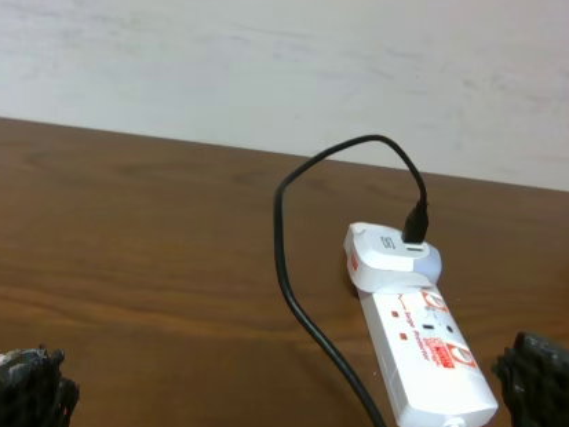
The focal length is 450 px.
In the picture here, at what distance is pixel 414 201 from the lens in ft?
1.82

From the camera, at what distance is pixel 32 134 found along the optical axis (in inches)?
21.59

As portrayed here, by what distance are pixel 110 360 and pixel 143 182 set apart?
24.9cm

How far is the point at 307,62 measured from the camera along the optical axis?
56.6 cm

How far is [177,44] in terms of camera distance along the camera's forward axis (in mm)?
546

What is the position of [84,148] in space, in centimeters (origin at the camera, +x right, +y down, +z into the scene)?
(-24.5, -8.0, 53.8)

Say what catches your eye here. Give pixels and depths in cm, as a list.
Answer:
- socket (425, 353): 30.2 cm
- white wall (244, 43): 55.0 cm

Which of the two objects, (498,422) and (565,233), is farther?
(565,233)

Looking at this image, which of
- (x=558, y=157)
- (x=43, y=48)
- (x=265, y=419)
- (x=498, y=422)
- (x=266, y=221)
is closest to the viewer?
(x=265, y=419)

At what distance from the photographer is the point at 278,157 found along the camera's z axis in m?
0.61

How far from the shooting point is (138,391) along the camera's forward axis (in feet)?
0.87

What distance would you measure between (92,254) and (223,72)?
30.2cm

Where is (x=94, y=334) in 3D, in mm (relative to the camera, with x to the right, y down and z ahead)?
(-130, 82, 298)

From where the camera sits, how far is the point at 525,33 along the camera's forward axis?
562 mm

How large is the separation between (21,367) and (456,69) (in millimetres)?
606

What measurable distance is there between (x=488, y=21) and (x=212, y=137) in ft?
1.23

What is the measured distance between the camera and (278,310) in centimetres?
34.9

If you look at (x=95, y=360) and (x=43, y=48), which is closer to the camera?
(x=95, y=360)
